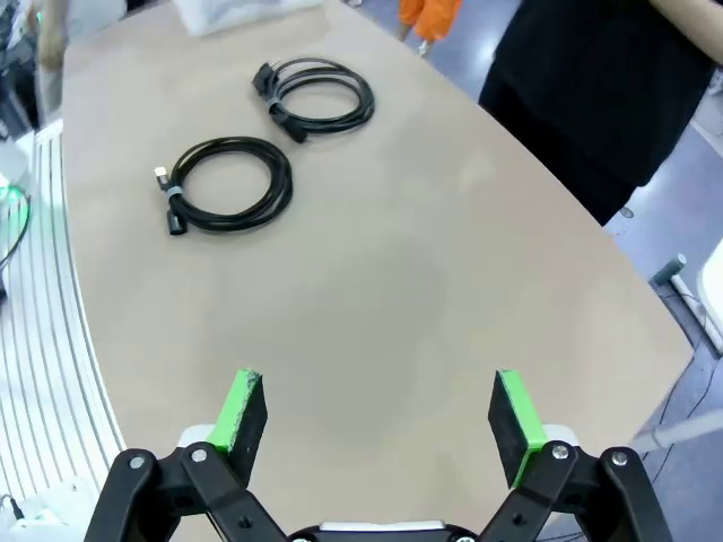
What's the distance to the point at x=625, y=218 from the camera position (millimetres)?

1652

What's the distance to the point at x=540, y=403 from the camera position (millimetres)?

362

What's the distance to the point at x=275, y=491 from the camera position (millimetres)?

315

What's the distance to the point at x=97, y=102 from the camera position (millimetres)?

555

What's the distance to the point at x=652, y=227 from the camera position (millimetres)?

1639

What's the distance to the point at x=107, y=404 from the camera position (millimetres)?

470

